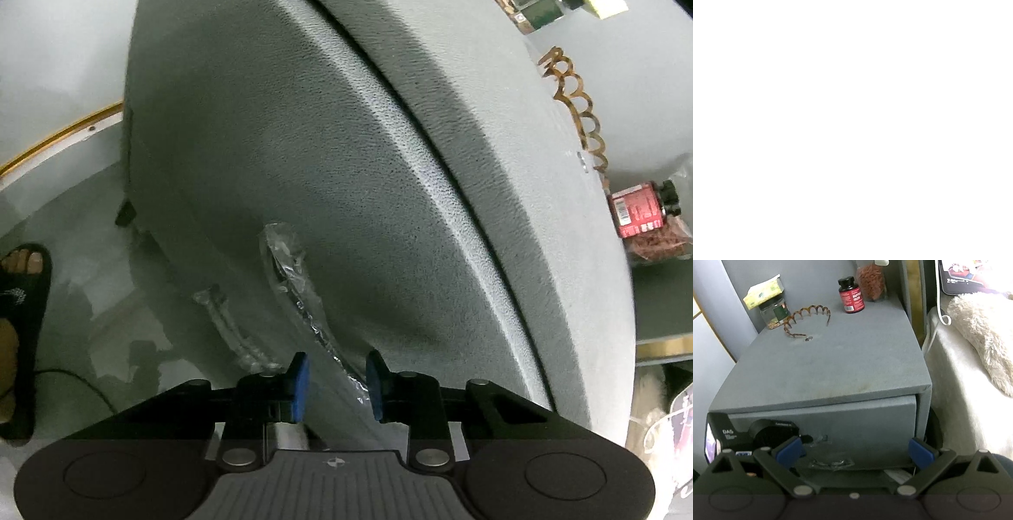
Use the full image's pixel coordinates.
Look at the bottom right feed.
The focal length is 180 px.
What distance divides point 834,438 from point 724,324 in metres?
0.686

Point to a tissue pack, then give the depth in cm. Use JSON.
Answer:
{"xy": [763, 291], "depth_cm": 43.6}

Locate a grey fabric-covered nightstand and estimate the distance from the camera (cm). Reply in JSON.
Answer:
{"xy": [828, 365], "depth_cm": 29.9}

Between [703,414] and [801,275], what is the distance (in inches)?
22.09

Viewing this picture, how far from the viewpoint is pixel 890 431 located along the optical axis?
12.40 inches

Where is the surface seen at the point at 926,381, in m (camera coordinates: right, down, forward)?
(0.099, -0.012, 0.223)

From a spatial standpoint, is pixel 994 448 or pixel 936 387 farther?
pixel 936 387

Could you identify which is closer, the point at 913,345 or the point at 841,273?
the point at 913,345

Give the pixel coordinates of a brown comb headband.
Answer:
(810, 308)

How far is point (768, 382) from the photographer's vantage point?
32.0 centimetres

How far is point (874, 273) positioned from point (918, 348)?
0.902 feet

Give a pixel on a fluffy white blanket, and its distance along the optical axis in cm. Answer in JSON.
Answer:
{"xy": [994, 337], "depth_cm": 19.1}

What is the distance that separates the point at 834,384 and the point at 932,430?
0.287m

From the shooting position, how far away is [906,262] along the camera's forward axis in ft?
0.920

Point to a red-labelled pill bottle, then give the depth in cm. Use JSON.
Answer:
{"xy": [851, 296], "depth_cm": 40.1}

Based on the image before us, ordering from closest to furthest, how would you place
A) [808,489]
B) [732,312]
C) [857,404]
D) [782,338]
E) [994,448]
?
[808,489] → [994,448] → [857,404] → [782,338] → [732,312]

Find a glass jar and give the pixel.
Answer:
[774, 311]

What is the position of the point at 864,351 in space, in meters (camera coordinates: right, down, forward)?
(0.019, -0.067, 0.300)

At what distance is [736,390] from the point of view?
0.345 metres

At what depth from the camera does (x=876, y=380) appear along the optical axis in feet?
0.816

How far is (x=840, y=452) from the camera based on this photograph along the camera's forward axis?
40.4 centimetres

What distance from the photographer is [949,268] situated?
0.878 feet

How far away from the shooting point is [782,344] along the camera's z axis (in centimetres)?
42.5
